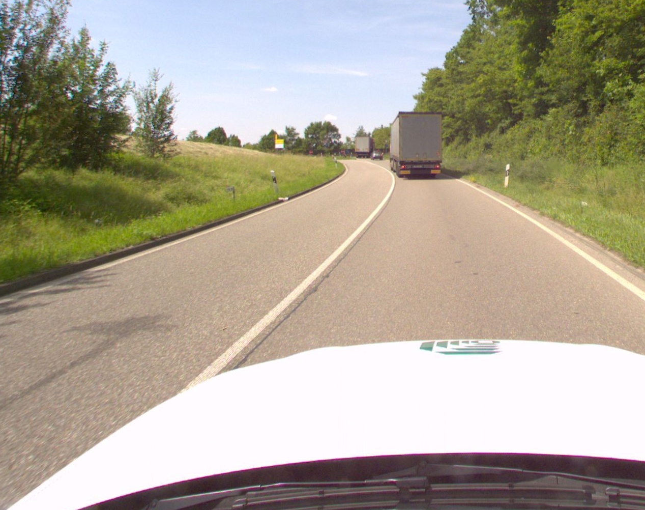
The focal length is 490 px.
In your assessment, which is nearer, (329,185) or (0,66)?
(0,66)

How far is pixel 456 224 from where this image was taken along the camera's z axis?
10.3 meters

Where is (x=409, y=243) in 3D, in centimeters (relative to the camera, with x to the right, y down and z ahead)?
(151, -18, 845)

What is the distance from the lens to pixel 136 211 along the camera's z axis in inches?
576

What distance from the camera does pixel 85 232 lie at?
11132 mm

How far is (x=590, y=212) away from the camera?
9.43 m

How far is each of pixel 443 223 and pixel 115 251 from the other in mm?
5932

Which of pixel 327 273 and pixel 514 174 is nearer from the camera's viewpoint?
pixel 327 273

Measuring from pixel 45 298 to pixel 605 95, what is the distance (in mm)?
18856

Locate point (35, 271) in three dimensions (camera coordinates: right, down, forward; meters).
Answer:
(-3.61, 0.10, 7.96)

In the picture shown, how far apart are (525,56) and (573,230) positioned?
2391 centimetres

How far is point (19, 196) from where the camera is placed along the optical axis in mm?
13072

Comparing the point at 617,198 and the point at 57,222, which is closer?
the point at 617,198

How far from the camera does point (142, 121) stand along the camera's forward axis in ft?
73.8

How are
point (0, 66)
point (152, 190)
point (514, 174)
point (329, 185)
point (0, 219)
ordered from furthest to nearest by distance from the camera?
point (329, 185), point (514, 174), point (152, 190), point (0, 66), point (0, 219)

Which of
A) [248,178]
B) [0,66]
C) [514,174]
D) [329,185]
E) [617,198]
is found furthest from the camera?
[329,185]

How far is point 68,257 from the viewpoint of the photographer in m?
8.82

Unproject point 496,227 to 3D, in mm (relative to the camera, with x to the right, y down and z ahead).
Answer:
(3475, -472, 9506)

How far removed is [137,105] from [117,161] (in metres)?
4.31

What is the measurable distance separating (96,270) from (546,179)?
15851mm

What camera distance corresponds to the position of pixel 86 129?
1775 centimetres

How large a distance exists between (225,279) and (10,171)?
1001 centimetres

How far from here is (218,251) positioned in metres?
9.29
